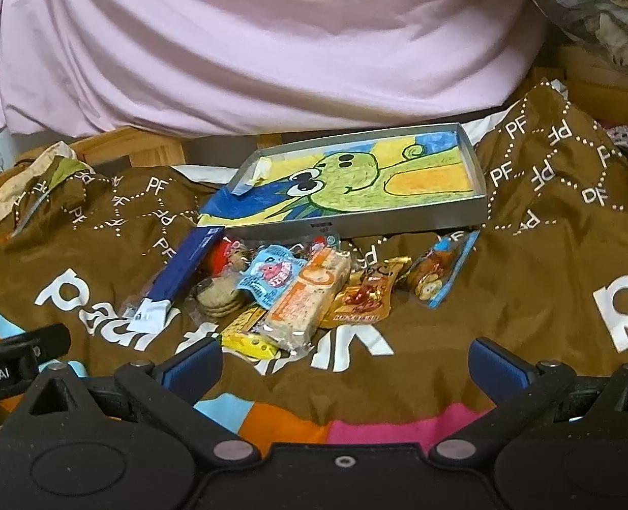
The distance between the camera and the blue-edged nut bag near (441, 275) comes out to 11.8in.
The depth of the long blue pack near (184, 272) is 15.2in.
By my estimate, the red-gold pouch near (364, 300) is 13.2in from the camera.
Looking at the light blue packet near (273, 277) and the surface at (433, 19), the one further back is the surface at (433, 19).
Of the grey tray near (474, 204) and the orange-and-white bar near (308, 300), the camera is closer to the orange-and-white bar.
